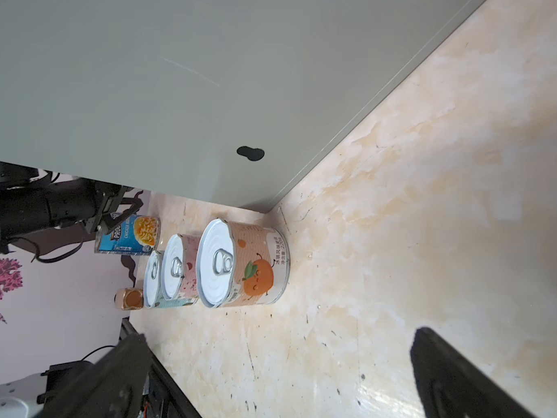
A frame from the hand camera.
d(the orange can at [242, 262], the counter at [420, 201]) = 0.14 metres
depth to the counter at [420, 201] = 0.18 metres
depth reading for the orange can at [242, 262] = 0.23 metres
